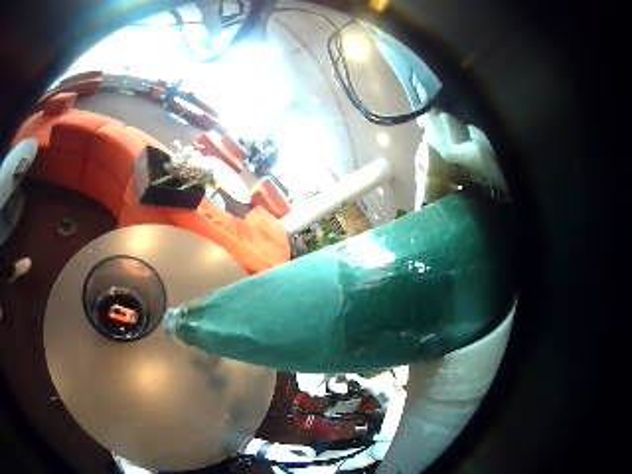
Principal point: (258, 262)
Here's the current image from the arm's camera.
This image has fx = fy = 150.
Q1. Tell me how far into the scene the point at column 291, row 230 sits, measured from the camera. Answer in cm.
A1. The camera is 301.8 cm from the point at column 291, row 230.

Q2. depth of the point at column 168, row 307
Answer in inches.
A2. 16.1 in.

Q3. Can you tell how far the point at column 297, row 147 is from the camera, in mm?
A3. The point at column 297, row 147 sits about 4141 mm away.

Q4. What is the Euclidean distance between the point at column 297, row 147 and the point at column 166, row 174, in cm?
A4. Just about 520.0 cm.

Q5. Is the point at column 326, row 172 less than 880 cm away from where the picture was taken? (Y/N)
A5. Y.

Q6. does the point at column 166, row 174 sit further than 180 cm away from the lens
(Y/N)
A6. N.

